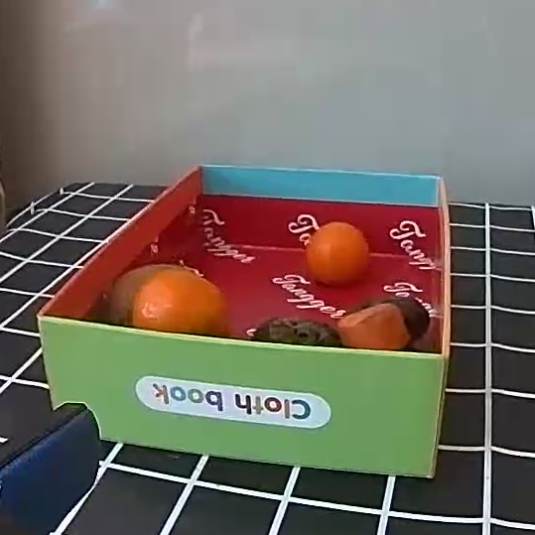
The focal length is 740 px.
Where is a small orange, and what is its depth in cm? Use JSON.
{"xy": [336, 252], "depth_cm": 45.1}
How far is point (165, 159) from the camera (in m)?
0.71
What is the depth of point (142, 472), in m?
0.29
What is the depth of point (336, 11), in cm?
63.5
